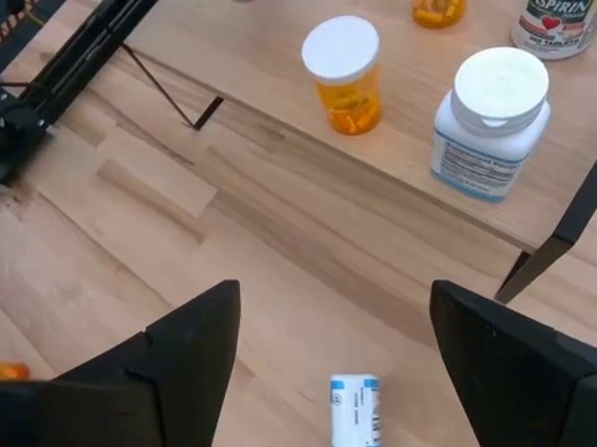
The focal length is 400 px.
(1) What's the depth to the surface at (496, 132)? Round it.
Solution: 18 centimeters
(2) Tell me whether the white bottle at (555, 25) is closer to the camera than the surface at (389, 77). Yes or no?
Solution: yes
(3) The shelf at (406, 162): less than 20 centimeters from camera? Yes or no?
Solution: no
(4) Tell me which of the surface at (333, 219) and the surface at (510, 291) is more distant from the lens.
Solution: the surface at (333, 219)
